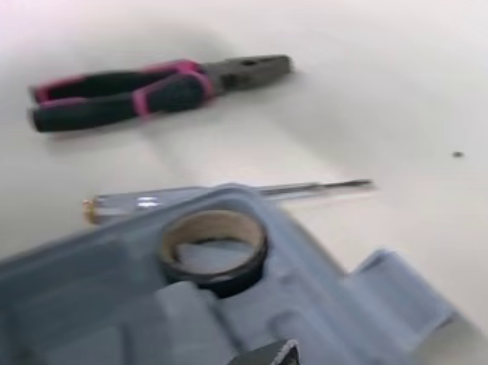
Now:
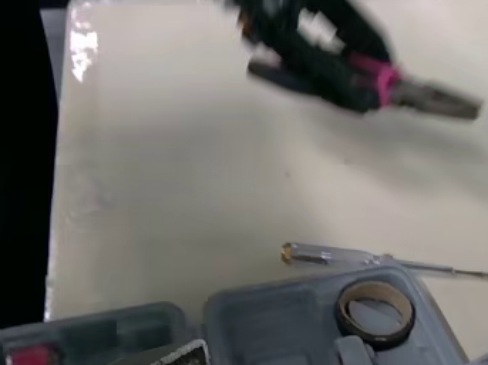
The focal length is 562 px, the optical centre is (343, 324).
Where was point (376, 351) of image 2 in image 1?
[221, 297]
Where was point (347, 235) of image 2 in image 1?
[178, 177]
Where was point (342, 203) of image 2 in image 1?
[169, 146]
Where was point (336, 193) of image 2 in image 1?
[161, 137]
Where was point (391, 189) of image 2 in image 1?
[232, 119]
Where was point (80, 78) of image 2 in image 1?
out of view
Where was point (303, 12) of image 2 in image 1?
out of view
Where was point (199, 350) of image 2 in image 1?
on the gripper
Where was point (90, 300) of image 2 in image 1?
out of view
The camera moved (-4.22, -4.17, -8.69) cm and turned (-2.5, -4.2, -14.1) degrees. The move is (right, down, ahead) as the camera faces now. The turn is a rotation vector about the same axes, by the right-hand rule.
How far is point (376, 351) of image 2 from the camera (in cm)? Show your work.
Match in image 1: (221, 297)
Lens distortion: small
Corrected for the turn = (221, 297) rotated by (2.5, 4.2, 14.1) degrees = (276, 249)
Shift in y = 249 - 351 = -102 px
Pixels from centre = 249 - 324 = -75 px
Depth = (focal length * move down - pixels from centre * move ahead) / shift = (562 * (-4.17) - (-75) * (-8.69)) / (-102) = (-2343.54 - 651.75) / (-102) = -2995.29 / (-102) = 29.4 cm
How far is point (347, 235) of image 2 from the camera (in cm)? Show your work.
Match in image 1: (178, 177)
Lens distortion: small
Corrected for the turn = (178, 177) rotated by (2.5, 4.2, 14.1) degrees = (263, 122)
Shift in y = 122 - 235 = -113 px
Pixels from centre = 122 - 324 = -202 px
Depth = (focal length * move down - pixels from centre * move ahead) / shift = (562 * (-4.17) - (-202) * (-8.69)) / (-113) = (-2343.54 - 1755.38) / (-113) = -4098.92 / (-113) = 36.3 cm
